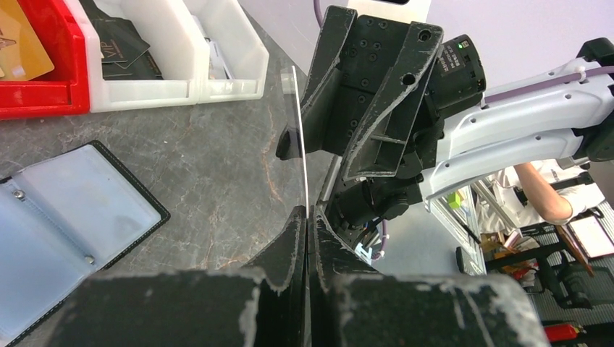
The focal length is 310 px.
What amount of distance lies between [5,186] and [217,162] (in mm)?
198

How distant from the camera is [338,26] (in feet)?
0.692

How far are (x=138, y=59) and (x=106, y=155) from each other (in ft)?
0.420

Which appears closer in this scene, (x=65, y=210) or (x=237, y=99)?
(x=65, y=210)

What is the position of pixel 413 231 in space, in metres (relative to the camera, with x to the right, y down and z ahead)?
(0.222, 0.126, 0.684)

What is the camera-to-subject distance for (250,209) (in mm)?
399

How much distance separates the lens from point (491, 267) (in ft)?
10.366

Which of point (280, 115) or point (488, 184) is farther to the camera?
point (488, 184)

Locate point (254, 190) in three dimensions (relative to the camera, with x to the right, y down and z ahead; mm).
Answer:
(-77, 22, 419)

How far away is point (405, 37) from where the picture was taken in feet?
0.683

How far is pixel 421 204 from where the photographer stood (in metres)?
0.785

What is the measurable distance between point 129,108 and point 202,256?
0.168 m

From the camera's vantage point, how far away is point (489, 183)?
4.319 ft

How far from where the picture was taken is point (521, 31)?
1.863 ft

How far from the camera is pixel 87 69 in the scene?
26.9 centimetres

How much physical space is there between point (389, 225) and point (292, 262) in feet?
1.867

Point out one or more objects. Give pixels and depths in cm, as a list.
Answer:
- counter [218,160]: 40.0 cm
- red bin [44,97]: 25.3 cm
- card holder [73,210]: 25.4 cm
